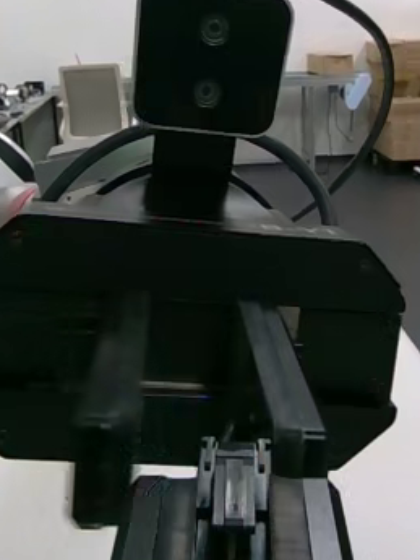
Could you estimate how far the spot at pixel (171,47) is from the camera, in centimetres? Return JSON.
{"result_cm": 16.2}
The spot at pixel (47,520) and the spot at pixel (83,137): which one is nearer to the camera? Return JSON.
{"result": "spot at pixel (47,520)"}
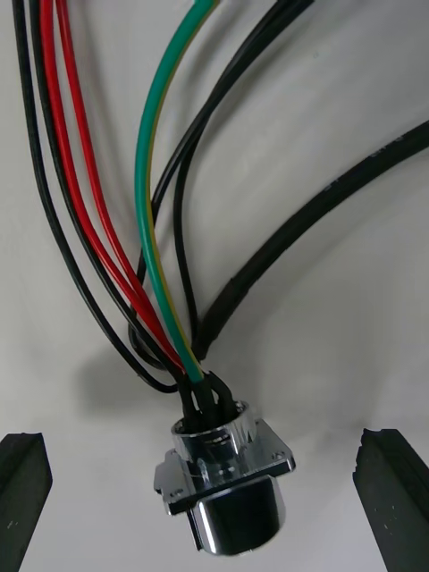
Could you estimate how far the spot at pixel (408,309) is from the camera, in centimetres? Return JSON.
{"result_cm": 8.5}
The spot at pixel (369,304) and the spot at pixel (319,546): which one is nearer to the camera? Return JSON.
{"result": "spot at pixel (369,304)"}
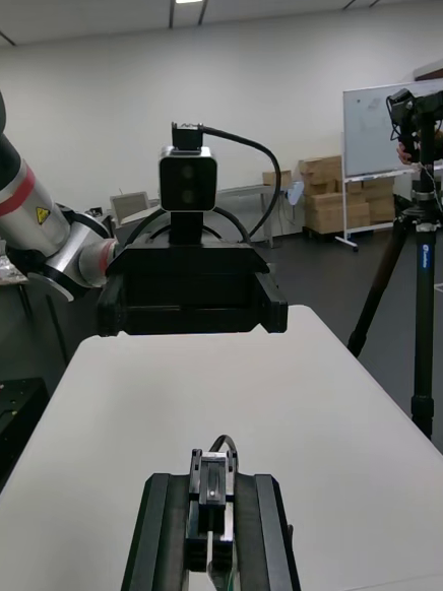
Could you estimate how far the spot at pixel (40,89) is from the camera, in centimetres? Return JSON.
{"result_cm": 433.8}
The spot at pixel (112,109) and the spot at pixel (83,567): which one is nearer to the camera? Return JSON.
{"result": "spot at pixel (83,567)"}
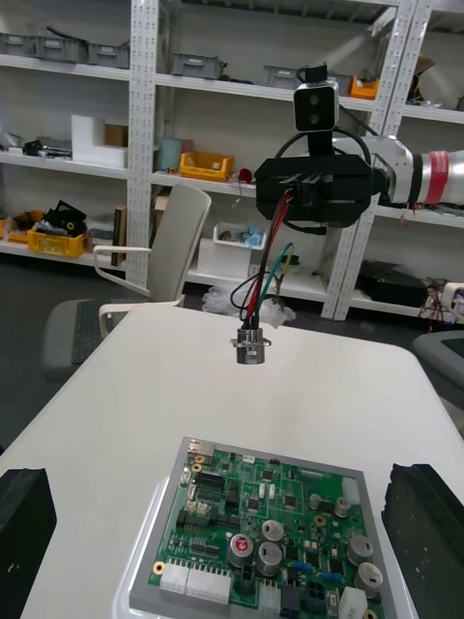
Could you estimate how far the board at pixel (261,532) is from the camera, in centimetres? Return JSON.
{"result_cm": 30.5}
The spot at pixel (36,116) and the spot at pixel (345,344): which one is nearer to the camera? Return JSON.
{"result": "spot at pixel (345,344)"}
